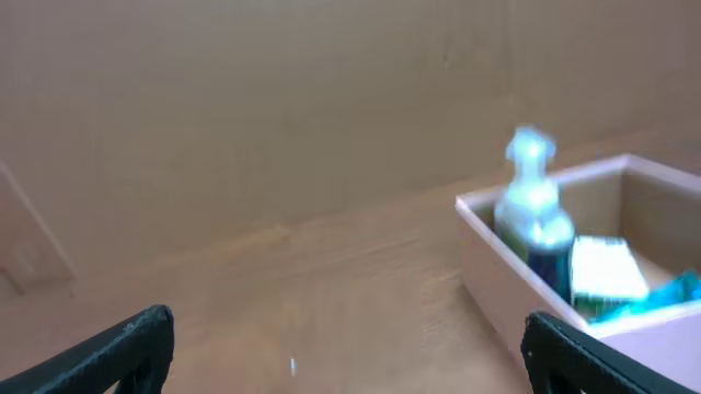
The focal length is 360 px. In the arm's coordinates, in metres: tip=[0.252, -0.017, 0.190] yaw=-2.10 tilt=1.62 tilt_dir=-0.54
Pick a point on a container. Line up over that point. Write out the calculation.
Container: pixel (493, 263)
Spot straight below the gripper: below the picture
Error right in the picture ≈ 0.097 m
Error up in the picture ≈ 0.178 m
Picture right, in the arm's axes = (cos(yaw), sin(yaw)) = (cos(-2.10), sin(-2.10)) = (-0.505, -0.863)
Picture up, in the arm's axes = (-sin(yaw), cos(yaw)) = (0.863, -0.505)
Move = error right × picture right + error up × picture up = 0.097 × (-0.505, -0.863) + 0.178 × (0.863, -0.505) = (0.105, -0.174) m
Goal = tip + move = (0.252, -0.017) + (0.105, -0.174) = (0.357, -0.191) m
Length of the move = √(0.105² + (-0.174)²) = 0.203 m
Lined up to begin with (within 0.02 m)? 0.203 ≥ 0.02, so no
